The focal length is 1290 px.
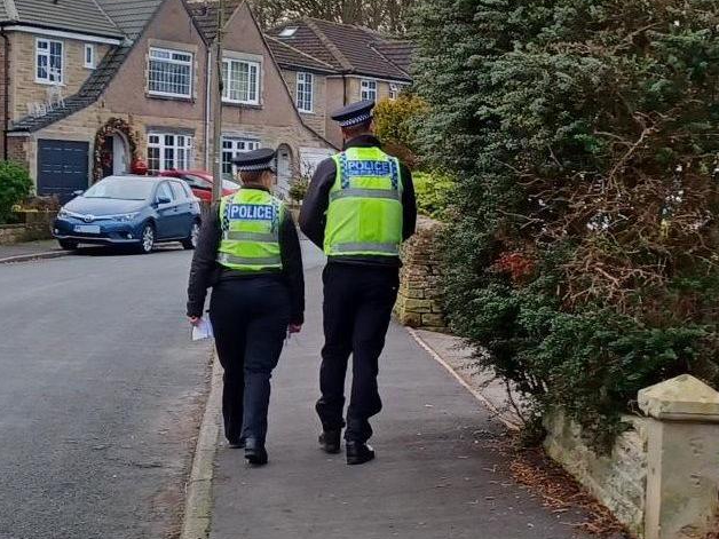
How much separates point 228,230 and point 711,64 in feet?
9.84

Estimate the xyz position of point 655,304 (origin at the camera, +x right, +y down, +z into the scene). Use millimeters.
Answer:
(1414, 170, 6132)

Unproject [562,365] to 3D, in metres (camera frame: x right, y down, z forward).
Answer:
(0.99, 0.47, 6.23)

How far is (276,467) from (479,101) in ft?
7.97

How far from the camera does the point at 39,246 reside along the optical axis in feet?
90.1

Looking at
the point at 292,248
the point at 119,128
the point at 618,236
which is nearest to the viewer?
the point at 618,236

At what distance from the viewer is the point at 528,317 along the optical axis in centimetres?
651

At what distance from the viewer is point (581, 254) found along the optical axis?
6455 mm

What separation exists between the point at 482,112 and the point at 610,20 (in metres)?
0.84

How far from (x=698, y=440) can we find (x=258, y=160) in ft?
11.3

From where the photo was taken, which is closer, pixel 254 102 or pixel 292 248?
pixel 292 248

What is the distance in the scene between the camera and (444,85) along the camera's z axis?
25.0ft

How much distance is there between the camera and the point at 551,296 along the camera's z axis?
6.56 metres

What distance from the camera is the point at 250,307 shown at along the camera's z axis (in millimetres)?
7726

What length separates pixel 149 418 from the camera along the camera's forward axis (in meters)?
9.85

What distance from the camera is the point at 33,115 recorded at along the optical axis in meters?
40.2

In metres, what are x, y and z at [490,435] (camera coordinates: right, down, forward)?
(0.85, 1.08, 8.36)

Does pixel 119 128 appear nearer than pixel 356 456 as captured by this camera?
No

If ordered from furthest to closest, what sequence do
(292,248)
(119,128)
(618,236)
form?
(119,128), (292,248), (618,236)

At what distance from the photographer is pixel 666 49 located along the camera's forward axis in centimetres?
643

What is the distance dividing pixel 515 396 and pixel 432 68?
121 inches

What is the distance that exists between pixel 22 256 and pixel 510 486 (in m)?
19.5

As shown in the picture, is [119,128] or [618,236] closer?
[618,236]
